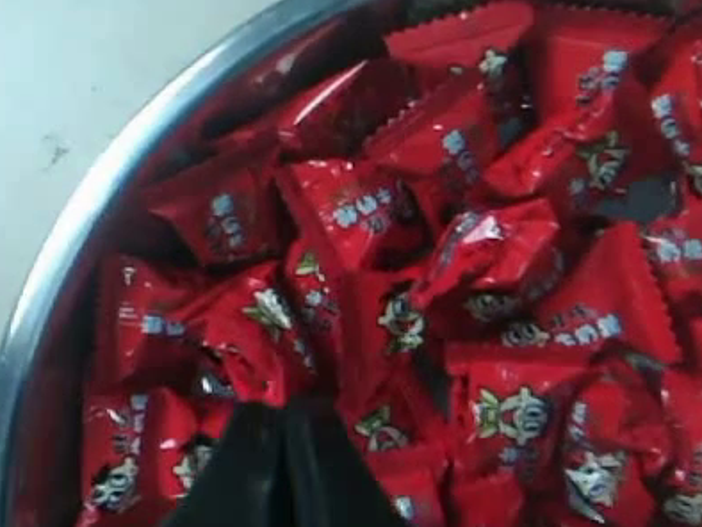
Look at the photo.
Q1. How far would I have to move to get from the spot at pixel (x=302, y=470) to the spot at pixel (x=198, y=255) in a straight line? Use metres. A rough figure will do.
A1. 0.10 m.

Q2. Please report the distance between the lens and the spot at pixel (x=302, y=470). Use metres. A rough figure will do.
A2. 0.10 m.

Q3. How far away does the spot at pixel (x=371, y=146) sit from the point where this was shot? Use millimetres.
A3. 181 mm.

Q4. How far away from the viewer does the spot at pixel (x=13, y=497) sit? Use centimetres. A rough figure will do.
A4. 18 cm.

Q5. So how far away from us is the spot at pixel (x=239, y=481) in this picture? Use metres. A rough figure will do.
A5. 0.09 m.

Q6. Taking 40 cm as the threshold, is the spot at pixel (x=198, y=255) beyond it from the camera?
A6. No.

